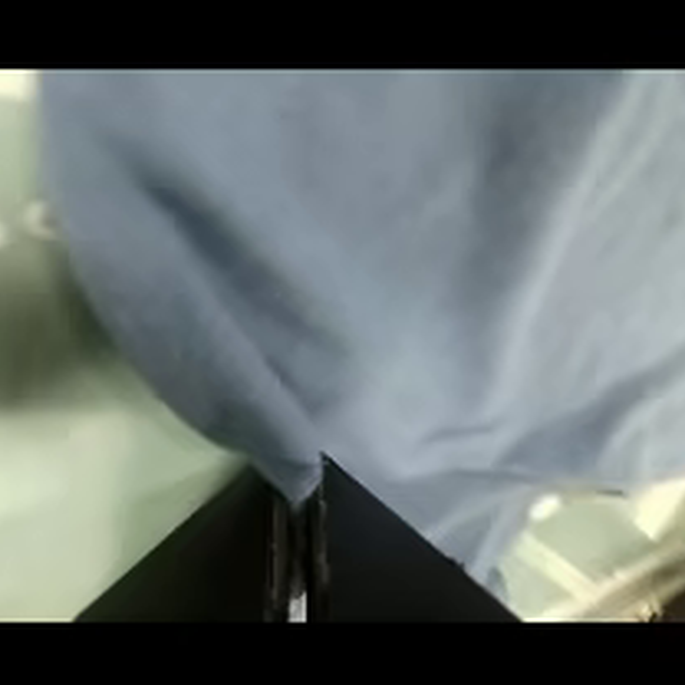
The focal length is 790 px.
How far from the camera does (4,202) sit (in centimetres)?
12.1

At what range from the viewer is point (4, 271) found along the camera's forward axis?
12.8 cm

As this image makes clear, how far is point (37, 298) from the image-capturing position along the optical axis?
0.442 ft

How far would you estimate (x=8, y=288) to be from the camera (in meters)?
0.130

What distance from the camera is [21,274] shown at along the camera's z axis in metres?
0.130

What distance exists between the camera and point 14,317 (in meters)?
0.134
